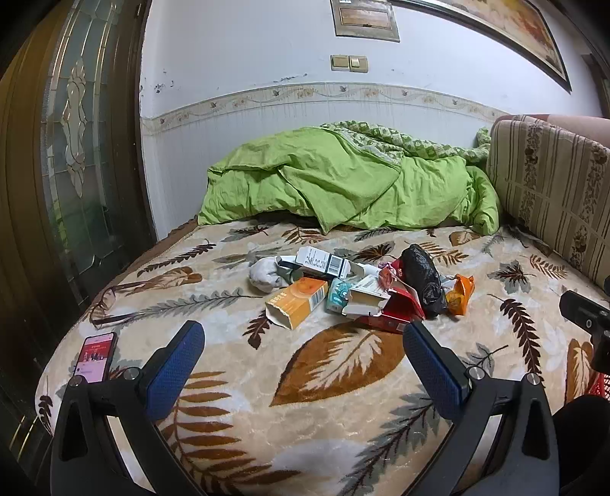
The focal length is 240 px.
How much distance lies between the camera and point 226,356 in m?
0.252

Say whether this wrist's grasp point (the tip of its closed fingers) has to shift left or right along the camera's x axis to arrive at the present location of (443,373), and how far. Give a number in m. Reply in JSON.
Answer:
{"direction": "right", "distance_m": 0.050}

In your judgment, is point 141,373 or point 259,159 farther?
point 259,159

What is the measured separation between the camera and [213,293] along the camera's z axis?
39.0 cm

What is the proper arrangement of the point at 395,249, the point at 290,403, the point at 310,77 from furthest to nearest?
the point at 310,77 > the point at 395,249 > the point at 290,403

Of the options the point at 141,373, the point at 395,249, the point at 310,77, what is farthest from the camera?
the point at 310,77

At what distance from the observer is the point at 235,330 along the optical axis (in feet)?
0.978

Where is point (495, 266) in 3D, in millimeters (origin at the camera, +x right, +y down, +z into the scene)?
(443, 27, 409)

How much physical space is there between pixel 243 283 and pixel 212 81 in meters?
1.015

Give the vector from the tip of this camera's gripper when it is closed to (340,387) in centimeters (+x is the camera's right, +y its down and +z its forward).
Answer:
(3.7, 9.9, 7.8)

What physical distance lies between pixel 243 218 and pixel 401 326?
64.5 cm

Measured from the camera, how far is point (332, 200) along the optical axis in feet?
2.160

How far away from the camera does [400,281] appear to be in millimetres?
311

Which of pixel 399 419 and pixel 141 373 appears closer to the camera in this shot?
pixel 141 373

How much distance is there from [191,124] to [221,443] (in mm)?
1185

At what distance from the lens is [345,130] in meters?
0.801

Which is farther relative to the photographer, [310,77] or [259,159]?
[310,77]

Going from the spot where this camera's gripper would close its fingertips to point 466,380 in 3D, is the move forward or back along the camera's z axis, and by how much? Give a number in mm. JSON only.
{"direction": "back", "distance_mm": 73}

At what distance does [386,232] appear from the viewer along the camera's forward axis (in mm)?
658

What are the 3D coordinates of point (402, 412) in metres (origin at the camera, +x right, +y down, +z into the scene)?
(0.093, 0.148, 0.170)

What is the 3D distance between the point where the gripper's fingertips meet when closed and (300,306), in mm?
189

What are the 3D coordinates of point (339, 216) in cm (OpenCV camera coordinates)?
(10.2, -10.8, 66.3)

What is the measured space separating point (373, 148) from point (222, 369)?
74.9 centimetres

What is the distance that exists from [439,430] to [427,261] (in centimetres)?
24.3

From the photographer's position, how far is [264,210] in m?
0.681

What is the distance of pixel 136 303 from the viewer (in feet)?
1.157
